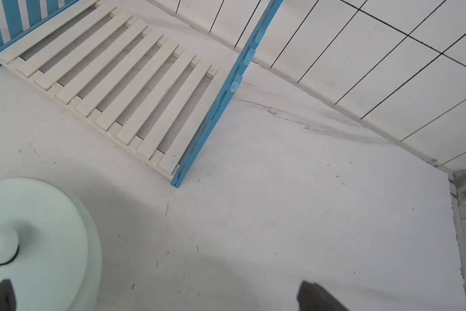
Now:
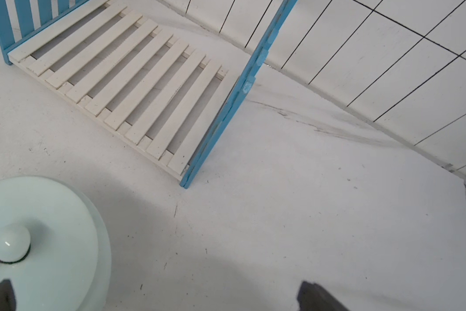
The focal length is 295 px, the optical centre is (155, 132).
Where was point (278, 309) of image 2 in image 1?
[269, 305]
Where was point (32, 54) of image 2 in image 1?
[21, 56]
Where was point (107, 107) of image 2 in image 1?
[98, 108]
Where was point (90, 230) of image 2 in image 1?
[80, 230]
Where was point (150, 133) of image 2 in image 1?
[141, 132]
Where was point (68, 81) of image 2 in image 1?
[58, 82]
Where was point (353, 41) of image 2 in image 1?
[340, 39]
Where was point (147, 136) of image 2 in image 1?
[137, 136]
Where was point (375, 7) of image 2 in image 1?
[360, 6]
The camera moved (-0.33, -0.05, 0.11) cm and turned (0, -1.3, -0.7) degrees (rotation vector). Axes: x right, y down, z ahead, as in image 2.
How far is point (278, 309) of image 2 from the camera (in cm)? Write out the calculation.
Match in image 1: (269, 305)
Lens distortion: small, but non-square pixels can throw off triangulation
Depth ~ 31.1 cm
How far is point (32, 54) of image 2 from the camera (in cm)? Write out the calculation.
Match in image 1: (21, 56)
Lens distortion: small, but non-square pixels can throw off triangulation
Depth ~ 42.4 cm
